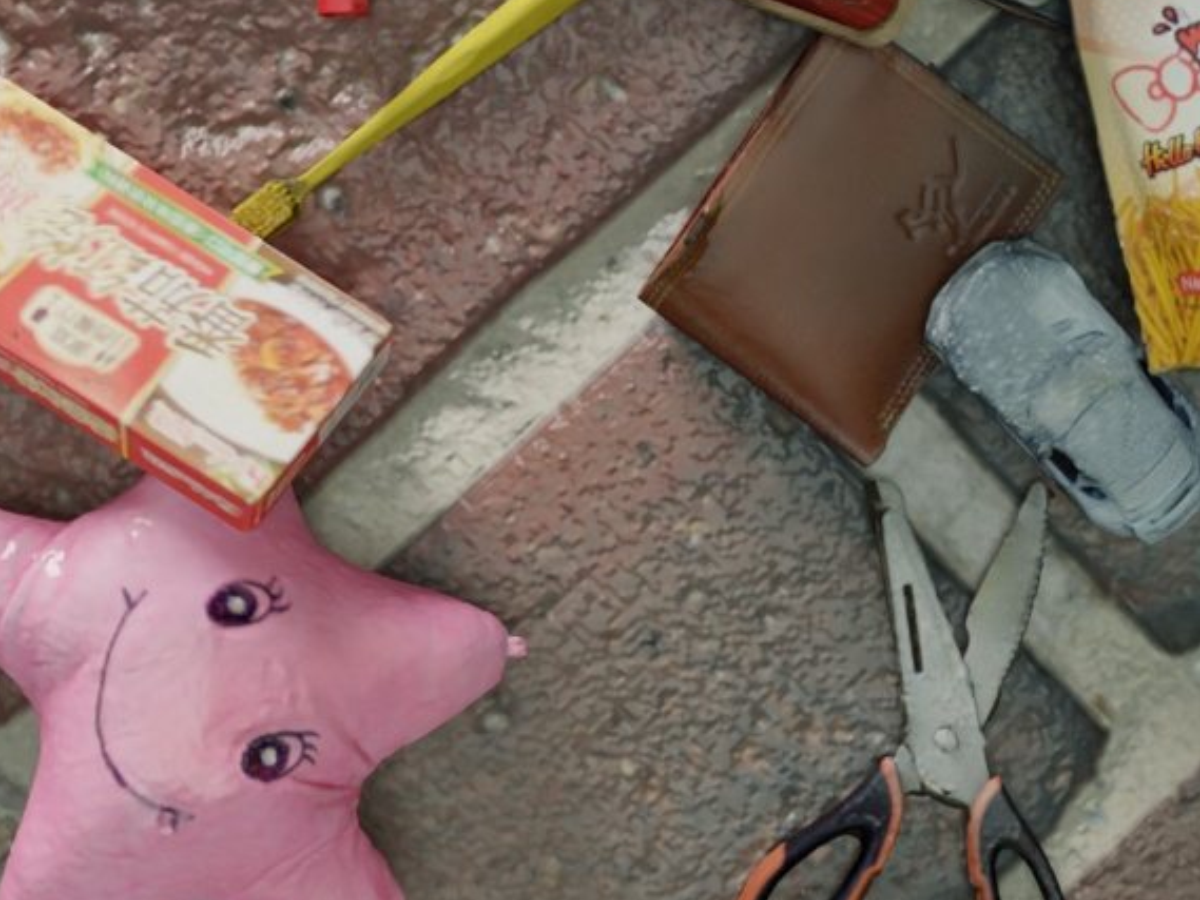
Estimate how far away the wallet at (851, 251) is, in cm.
65.3
